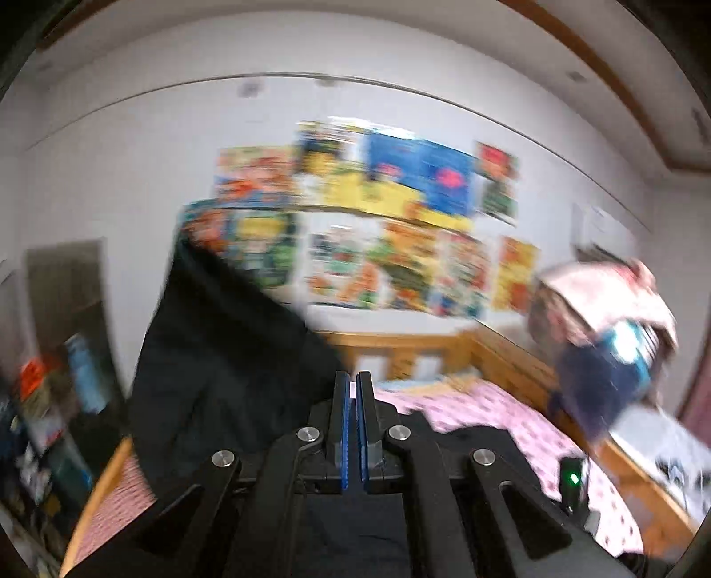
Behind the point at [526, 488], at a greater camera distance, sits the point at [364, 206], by 929 mm.
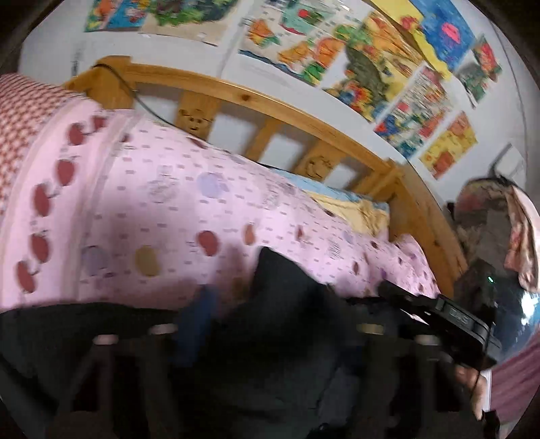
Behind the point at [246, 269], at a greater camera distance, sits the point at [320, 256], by 48 mm.
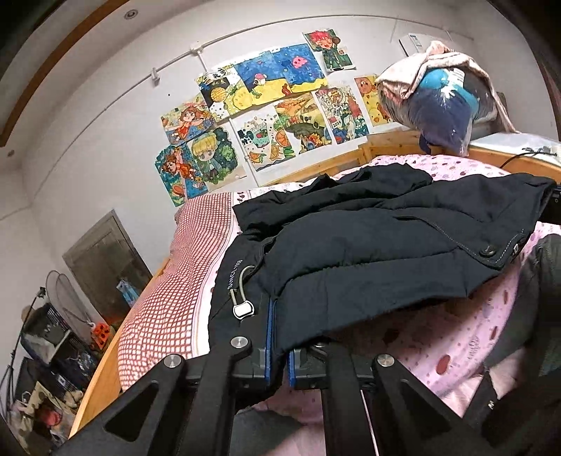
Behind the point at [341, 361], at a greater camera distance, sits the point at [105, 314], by 1511 mm.
